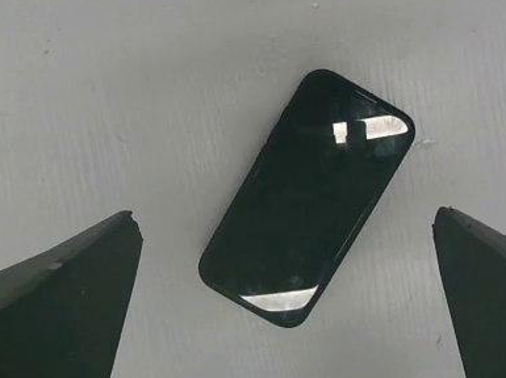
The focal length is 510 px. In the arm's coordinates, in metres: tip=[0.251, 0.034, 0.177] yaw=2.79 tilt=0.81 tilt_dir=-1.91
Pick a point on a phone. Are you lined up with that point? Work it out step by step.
Phone: at (306, 197)
Going straight down, the gripper lands at: (293, 169)
Error right in the picture ≈ 0.007 m
Error up in the picture ≈ -0.017 m
Picture right, in the arm's axes = (cos(yaw), sin(yaw)) = (cos(2.79), sin(2.79)) = (-0.939, 0.344)
Picture up, in the arm's axes = (-sin(yaw), cos(yaw)) = (-0.344, -0.939)
Move = error right * picture right + error up * picture up = 0.007 * (-0.939, 0.344) + (-0.017) * (-0.344, -0.939) = (-0.001, 0.018) m
Target = tip + move = (0.251, 0.034) + (-0.001, 0.018) = (0.250, 0.052) m
Distance to move = sqrt((-0.001)^2 + 0.018^2) = 0.018 m
Lined up (within 0.02 m)? 0.018 < 0.02, so yes
